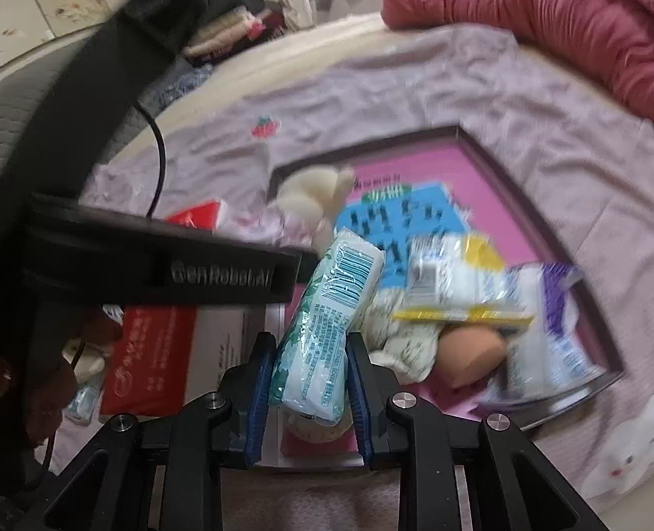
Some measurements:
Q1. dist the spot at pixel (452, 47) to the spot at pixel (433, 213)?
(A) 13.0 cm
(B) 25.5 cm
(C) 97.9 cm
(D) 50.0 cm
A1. D

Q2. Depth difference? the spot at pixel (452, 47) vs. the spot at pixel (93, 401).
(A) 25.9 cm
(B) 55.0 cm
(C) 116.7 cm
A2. A

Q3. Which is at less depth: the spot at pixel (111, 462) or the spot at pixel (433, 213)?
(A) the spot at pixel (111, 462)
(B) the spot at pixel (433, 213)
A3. A

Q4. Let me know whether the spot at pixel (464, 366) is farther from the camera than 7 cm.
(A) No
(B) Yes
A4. B

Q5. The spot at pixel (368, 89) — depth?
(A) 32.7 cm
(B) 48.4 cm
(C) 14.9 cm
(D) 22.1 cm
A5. B

